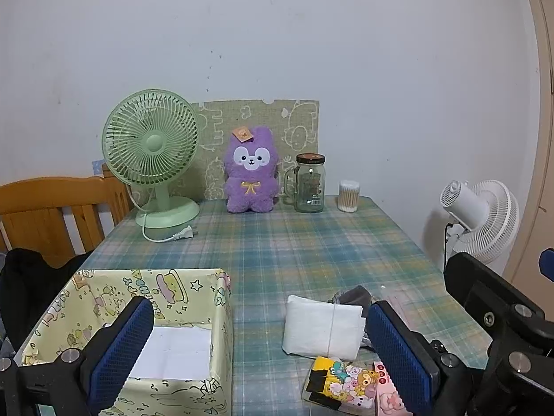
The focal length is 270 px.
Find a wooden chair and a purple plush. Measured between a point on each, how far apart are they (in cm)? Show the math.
Wooden chair: pixel (48, 215), depth ≈ 75.4 cm
Purple plush: pixel (251, 175), depth ≈ 66.0 cm
Gap across the image ≈ 73.2 cm
Depth gap = 75.4 - 66.0 = 9.4 cm
Distance = √(gap across the image² + depth gap²) = √(73.2² + 9.4²) = 73.8 cm
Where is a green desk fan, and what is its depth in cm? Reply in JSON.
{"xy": [152, 153], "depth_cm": 51.2}
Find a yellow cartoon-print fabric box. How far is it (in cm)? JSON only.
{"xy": [176, 396], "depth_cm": 16.8}
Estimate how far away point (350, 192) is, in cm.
66.3
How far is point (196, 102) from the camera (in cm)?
67.0
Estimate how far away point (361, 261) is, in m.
0.48
